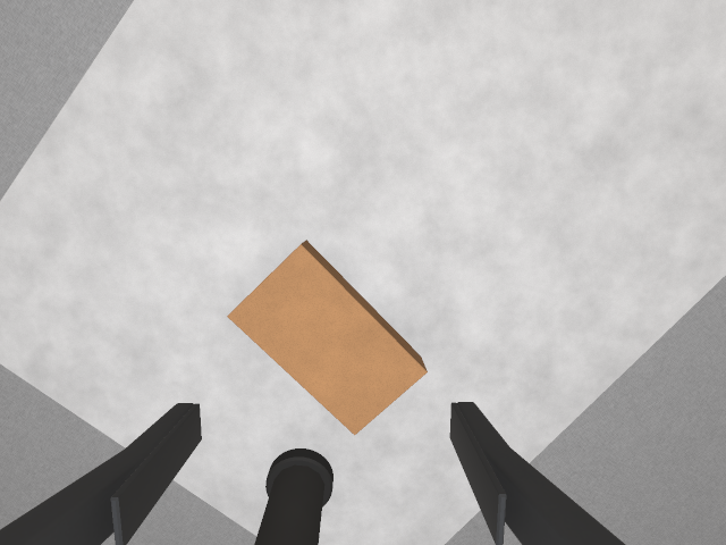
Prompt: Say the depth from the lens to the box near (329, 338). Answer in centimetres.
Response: 41.8cm

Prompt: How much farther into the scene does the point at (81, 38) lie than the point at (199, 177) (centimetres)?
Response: 59.7cm

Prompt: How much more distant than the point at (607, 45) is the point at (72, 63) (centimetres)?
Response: 62.9cm

